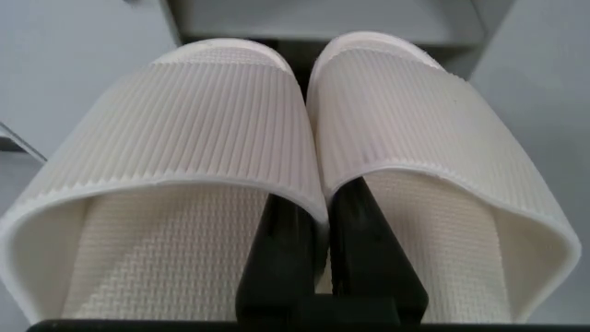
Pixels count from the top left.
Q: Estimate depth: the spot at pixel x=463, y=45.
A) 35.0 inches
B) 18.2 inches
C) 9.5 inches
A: C
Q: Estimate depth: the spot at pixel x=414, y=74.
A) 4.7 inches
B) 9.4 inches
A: A
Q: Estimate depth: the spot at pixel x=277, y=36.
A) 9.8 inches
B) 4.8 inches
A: A
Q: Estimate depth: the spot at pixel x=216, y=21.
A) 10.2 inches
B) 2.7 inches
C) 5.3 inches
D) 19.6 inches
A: A
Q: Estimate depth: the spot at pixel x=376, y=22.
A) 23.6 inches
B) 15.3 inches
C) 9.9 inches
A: C
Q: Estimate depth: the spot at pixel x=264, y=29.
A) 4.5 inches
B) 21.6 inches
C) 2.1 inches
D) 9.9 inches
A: D
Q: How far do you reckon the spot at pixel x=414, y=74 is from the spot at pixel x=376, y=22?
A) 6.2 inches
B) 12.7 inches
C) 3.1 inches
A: A
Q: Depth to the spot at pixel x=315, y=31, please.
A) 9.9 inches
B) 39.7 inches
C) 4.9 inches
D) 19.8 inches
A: A
